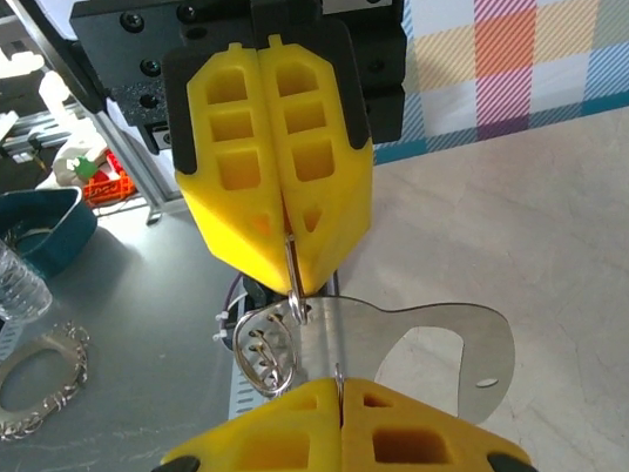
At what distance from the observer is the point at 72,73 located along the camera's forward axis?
1.402ft

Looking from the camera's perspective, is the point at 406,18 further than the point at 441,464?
Yes

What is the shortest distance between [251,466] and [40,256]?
0.742m

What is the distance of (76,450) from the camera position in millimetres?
521

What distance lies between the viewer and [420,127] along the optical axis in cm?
76.2

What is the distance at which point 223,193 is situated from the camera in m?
0.113

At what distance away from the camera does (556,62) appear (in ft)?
2.263

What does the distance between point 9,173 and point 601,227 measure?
4.169 ft

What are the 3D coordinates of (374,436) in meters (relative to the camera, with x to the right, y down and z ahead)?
(0.009, 0.031, 0.070)

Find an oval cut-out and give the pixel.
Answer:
(433, 331)

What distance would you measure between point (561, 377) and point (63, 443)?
541 millimetres

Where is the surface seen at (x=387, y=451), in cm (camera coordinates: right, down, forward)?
(1.2, 3.4, 7.2)

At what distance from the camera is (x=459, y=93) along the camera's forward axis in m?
0.718

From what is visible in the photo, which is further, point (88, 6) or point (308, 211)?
point (88, 6)

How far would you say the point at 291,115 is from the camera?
0.120m

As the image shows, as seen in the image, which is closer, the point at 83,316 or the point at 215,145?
the point at 215,145

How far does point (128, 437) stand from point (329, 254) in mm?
500

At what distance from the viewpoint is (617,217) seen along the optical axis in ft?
1.791
